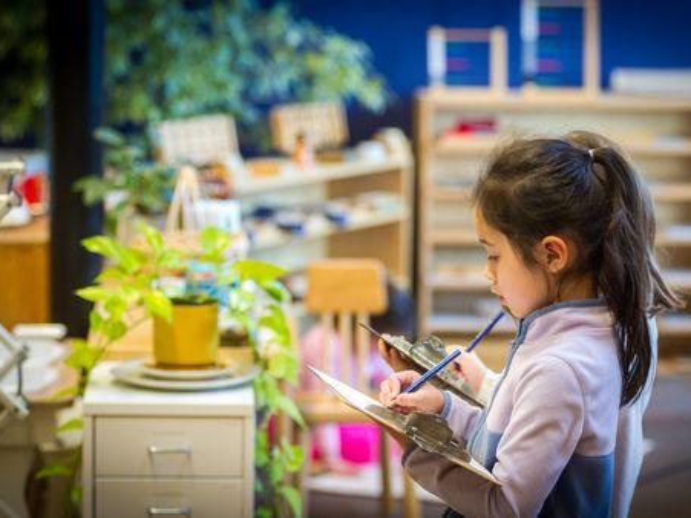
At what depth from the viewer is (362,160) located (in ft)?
23.7

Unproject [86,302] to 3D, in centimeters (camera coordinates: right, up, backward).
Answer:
(-83, -14, -441)

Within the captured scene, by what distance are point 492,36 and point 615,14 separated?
988 millimetres

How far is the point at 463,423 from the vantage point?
221 centimetres

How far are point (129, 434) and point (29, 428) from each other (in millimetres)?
726

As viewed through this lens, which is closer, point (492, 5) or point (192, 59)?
point (192, 59)

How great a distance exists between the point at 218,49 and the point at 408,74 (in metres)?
1.64

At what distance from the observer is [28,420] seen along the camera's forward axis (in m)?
3.55

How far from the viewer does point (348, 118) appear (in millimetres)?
8221

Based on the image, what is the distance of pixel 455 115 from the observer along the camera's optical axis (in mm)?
8243

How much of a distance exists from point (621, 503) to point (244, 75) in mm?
5602

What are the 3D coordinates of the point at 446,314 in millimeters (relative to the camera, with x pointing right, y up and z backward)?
(614, -340, -8314)

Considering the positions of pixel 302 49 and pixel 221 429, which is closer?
pixel 221 429

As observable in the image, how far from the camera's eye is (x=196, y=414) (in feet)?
9.54

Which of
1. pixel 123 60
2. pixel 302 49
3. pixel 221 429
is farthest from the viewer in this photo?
pixel 302 49

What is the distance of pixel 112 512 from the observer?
2921 mm

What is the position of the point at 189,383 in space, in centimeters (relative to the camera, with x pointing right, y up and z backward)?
(-34, -27, -300)

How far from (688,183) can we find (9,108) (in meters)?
4.03

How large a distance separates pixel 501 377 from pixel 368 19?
20.4 ft

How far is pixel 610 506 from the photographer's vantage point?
2101mm

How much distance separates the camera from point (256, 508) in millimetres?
3320

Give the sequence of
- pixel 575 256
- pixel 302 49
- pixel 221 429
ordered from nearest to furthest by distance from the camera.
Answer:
1. pixel 575 256
2. pixel 221 429
3. pixel 302 49
